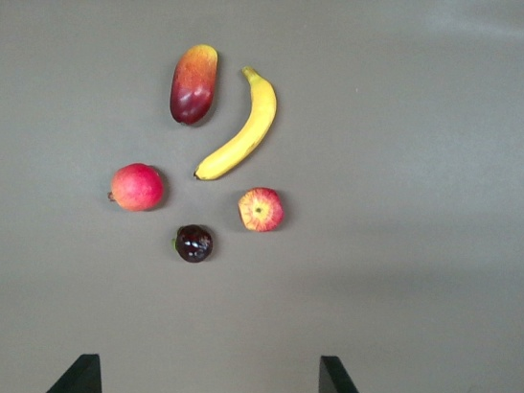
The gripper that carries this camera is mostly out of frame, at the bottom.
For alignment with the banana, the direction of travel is right.
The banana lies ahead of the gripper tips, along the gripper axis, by 42.0 centimetres.
